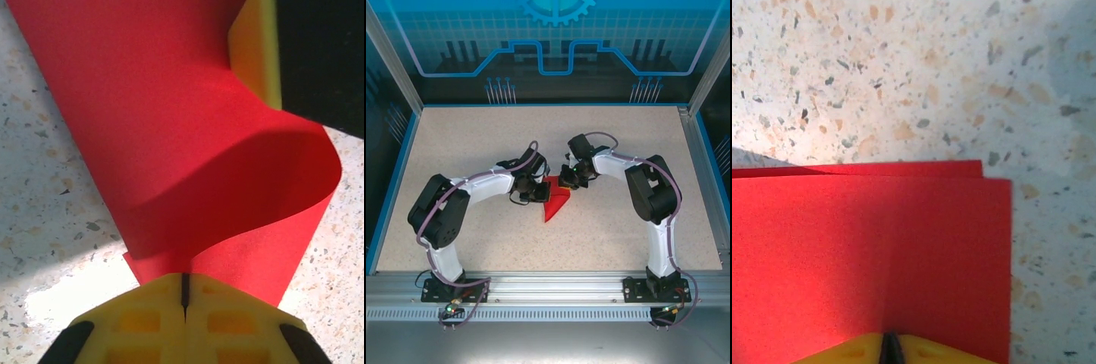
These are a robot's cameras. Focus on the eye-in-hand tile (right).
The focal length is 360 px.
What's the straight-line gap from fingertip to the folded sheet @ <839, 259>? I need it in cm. 2.8
